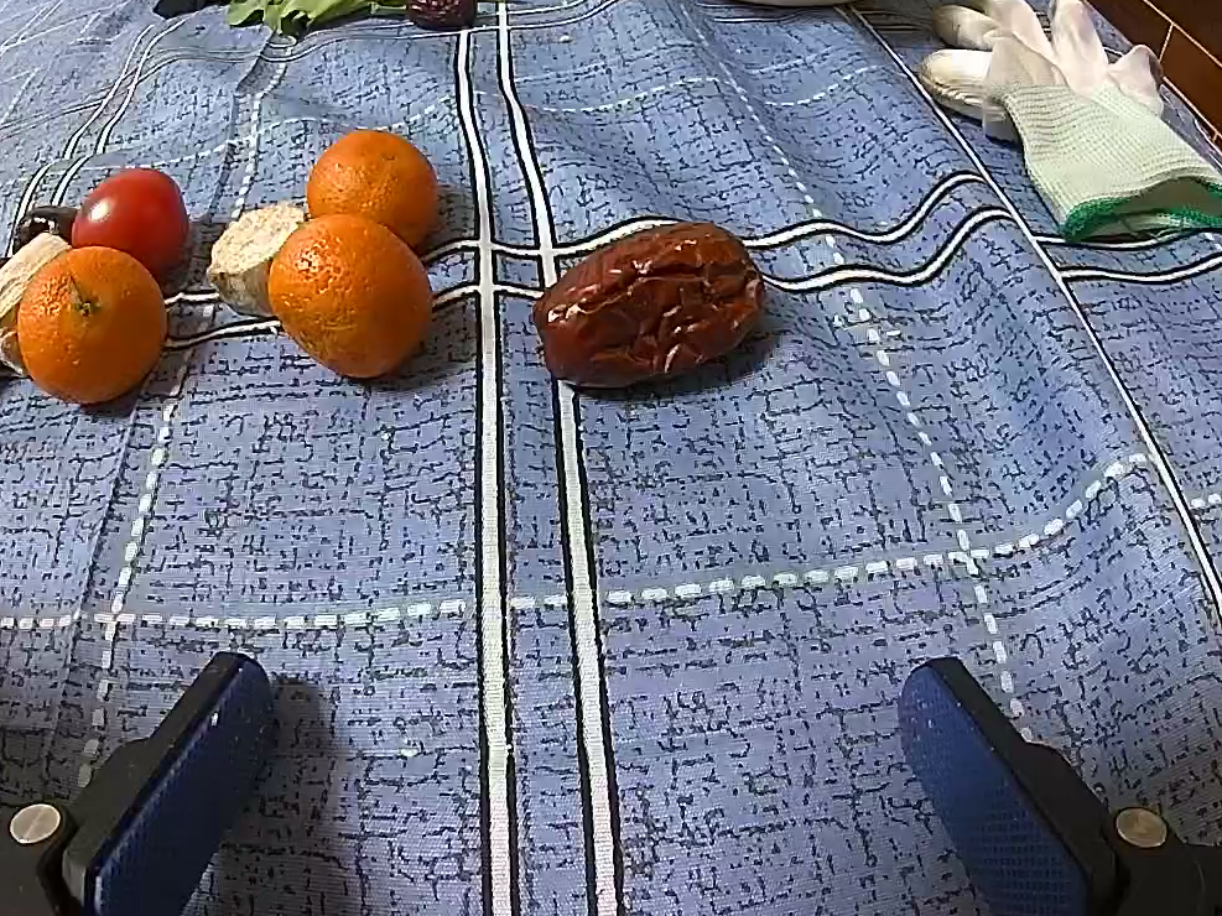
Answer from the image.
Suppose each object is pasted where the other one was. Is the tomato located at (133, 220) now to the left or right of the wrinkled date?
right
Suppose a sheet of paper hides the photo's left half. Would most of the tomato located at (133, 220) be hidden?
yes
